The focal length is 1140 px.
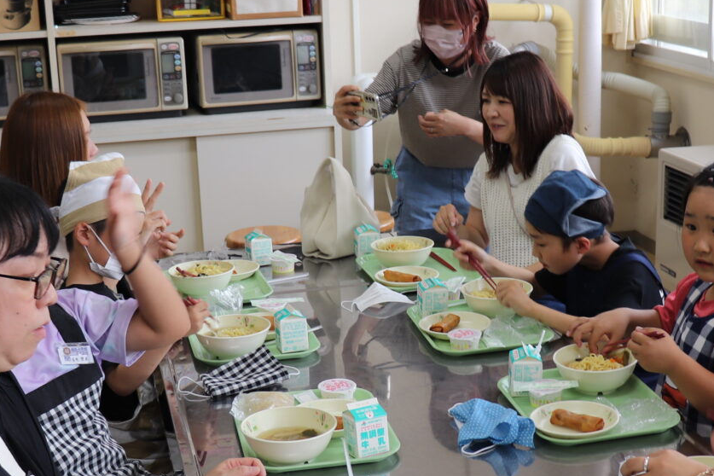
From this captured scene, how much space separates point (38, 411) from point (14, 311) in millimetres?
636

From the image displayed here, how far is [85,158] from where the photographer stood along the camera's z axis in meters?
2.46

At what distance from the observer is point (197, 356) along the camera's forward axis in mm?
2439

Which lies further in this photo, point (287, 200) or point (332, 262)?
point (287, 200)

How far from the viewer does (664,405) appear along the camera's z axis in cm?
199

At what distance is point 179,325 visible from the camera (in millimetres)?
2323

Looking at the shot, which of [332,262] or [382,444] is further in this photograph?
[332,262]

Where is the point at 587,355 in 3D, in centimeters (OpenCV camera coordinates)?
(45, 23, 220)

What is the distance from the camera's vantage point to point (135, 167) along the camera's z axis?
15.6 ft

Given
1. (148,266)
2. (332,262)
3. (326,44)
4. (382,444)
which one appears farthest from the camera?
(326,44)

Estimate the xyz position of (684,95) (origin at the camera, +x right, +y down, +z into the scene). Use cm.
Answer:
(147, -64, 507)

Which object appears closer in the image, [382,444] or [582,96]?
[382,444]

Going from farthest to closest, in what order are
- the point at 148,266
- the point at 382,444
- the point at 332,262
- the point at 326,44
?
the point at 326,44
the point at 332,262
the point at 148,266
the point at 382,444

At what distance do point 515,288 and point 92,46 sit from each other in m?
2.77

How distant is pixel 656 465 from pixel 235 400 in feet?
2.95

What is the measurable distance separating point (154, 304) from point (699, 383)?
1059 millimetres

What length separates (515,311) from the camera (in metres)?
2.54

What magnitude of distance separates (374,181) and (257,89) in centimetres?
74

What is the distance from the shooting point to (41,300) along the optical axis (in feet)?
4.93

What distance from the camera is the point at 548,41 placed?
5.51 meters

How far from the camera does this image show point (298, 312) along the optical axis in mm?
2615

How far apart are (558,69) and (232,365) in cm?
344

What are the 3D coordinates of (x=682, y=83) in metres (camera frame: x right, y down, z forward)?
(1.46, -0.70, 5.09)
